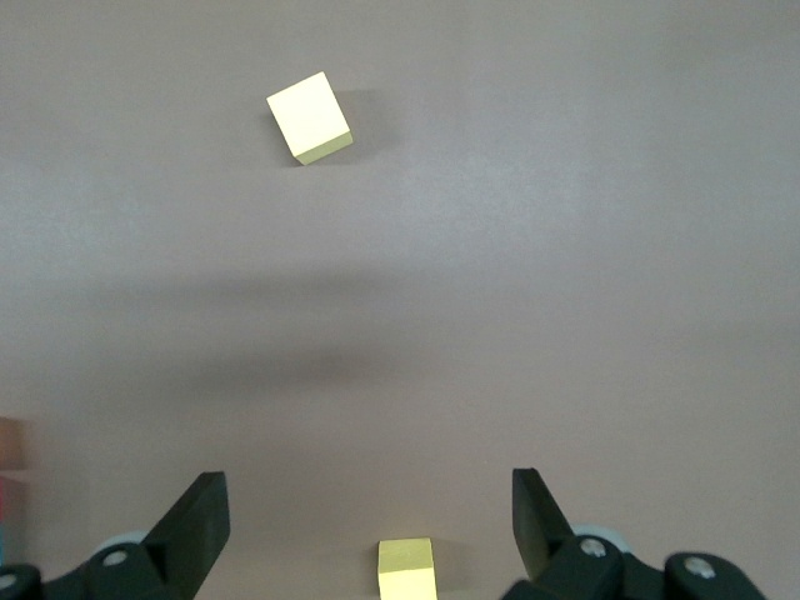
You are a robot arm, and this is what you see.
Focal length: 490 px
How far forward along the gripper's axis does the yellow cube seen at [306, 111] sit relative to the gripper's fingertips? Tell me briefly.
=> 32.4 cm more.
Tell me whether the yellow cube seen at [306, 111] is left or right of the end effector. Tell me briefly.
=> Left, I think.
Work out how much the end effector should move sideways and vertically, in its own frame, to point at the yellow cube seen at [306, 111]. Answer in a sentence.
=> Shift 7.8 cm left and 20.6 cm up.
